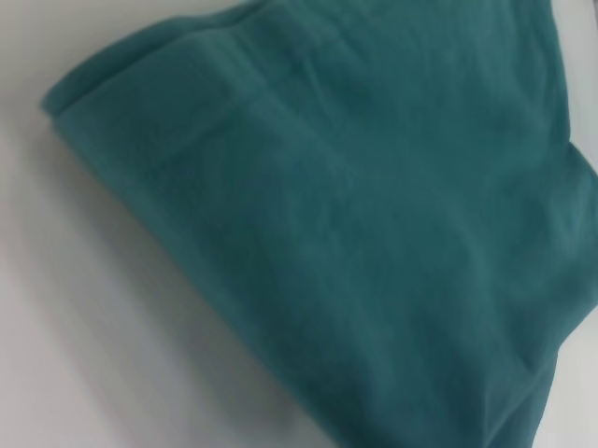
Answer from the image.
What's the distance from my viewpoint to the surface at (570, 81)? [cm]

About 50.7 cm.

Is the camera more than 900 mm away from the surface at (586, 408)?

No.

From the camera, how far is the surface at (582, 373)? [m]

Approximately 0.431 m.

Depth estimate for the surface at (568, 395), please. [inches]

About 15.8 in from the camera.

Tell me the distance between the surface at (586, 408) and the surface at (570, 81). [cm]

That's roughly 27.7 cm.

